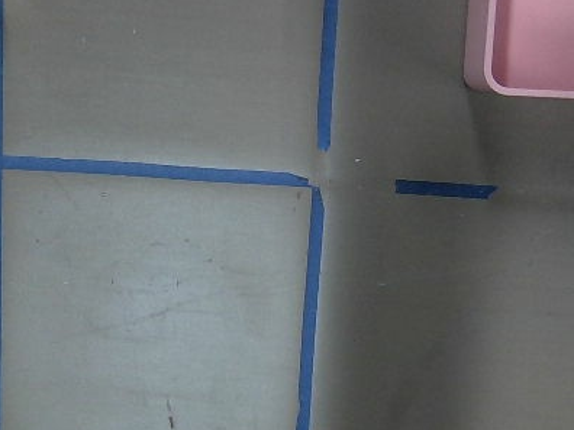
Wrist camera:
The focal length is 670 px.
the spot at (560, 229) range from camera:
0.49m
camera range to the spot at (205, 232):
0.50m
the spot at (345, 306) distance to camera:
0.51m
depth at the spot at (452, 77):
0.48m
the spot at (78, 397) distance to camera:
0.53m
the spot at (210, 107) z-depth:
0.49m
